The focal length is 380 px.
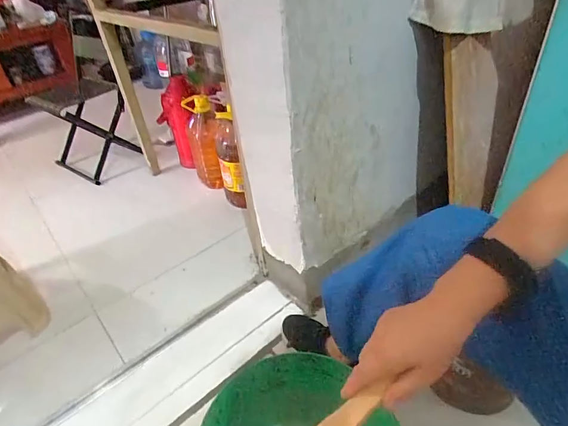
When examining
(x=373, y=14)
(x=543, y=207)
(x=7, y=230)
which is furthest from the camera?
(x=7, y=230)

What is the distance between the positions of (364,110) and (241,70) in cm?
25.9

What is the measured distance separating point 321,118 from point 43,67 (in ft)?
6.930

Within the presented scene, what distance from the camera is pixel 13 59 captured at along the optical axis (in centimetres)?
207.8

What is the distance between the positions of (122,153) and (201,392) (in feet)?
4.078

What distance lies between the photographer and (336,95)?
0.676 m

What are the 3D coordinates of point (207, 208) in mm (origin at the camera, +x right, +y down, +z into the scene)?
(-280, -16, 1386)

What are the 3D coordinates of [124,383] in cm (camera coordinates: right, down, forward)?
(-34.1, 36.7, 80.8)

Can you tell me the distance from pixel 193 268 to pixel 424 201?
695mm

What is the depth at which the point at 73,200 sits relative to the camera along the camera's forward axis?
1433 mm

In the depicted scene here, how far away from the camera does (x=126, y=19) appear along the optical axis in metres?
1.024

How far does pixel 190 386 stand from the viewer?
794 mm

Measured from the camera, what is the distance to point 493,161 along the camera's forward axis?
2.939 feet

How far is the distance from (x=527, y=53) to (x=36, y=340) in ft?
4.420

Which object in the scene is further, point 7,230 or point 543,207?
point 7,230

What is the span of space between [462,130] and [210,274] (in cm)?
76.5

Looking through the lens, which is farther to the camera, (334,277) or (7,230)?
(7,230)

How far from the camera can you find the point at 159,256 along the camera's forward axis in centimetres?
126.6

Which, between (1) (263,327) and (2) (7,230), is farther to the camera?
(2) (7,230)

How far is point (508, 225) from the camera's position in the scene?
345mm

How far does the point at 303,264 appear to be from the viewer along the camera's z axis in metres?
0.849

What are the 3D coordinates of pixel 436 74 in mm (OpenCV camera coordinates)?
(315, -285, 778)

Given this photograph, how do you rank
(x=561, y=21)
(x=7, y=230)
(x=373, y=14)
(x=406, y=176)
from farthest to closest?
1. (x=7, y=230)
2. (x=406, y=176)
3. (x=373, y=14)
4. (x=561, y=21)
